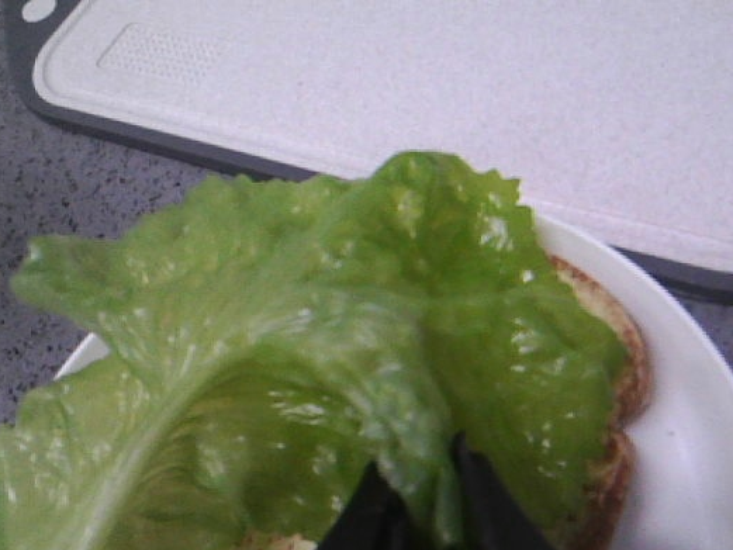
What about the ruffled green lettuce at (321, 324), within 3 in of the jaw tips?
yes
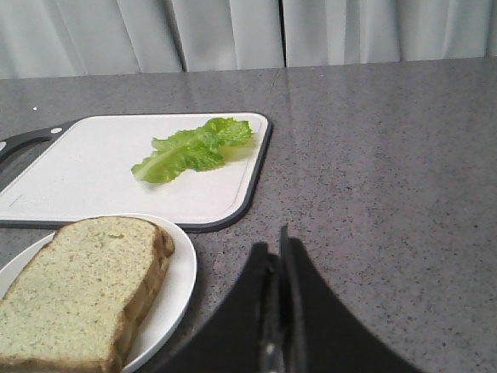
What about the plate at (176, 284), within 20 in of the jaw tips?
yes
